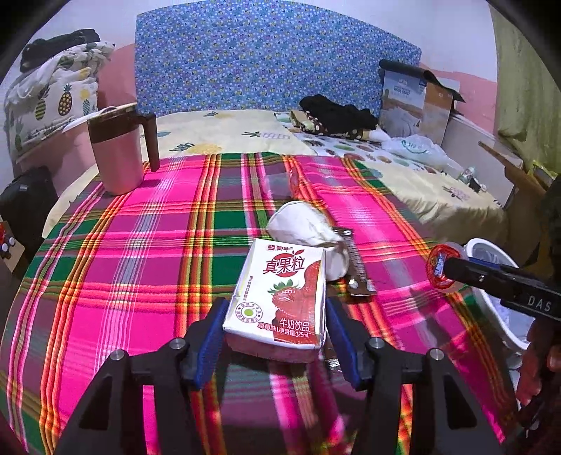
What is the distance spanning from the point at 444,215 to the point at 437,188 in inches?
5.85

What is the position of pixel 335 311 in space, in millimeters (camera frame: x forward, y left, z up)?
(99, -28, -32)

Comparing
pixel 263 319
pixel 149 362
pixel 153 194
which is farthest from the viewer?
pixel 153 194

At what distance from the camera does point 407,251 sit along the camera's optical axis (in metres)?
0.230

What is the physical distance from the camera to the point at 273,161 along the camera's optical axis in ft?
1.173

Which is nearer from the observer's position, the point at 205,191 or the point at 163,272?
the point at 163,272

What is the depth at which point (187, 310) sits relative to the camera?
0.152 metres

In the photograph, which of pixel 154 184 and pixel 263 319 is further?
pixel 154 184

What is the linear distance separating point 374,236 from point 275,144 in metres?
0.582

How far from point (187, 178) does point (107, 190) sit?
0.143m

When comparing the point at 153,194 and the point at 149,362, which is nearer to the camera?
the point at 149,362

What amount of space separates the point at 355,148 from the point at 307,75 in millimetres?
677

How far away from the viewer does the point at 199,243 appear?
20.7cm

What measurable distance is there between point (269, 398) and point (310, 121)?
108.3cm

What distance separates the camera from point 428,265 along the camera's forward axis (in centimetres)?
16.2

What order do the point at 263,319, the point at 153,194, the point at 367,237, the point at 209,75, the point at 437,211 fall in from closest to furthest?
1. the point at 263,319
2. the point at 367,237
3. the point at 153,194
4. the point at 437,211
5. the point at 209,75

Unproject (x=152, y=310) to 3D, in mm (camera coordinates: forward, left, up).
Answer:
(146, 100, -52)

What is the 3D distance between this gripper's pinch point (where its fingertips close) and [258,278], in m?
0.021

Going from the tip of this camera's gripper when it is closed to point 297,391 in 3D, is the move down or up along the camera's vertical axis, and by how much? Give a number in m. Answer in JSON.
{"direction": "down", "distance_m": 0.060}

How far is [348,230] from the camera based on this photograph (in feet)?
0.756

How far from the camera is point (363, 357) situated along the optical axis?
68 mm

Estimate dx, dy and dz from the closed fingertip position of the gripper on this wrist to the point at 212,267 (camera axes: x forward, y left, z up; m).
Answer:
(0.057, 0.059, 0.015)

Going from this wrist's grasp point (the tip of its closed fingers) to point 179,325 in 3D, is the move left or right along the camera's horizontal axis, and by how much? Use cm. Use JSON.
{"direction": "left", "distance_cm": 7.4}

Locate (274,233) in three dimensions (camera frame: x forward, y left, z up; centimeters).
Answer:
(20.9, 0.3, 1.1)

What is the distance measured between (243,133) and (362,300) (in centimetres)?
83.0

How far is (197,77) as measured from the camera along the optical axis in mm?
914

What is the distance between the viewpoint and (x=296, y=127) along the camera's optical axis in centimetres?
99.1
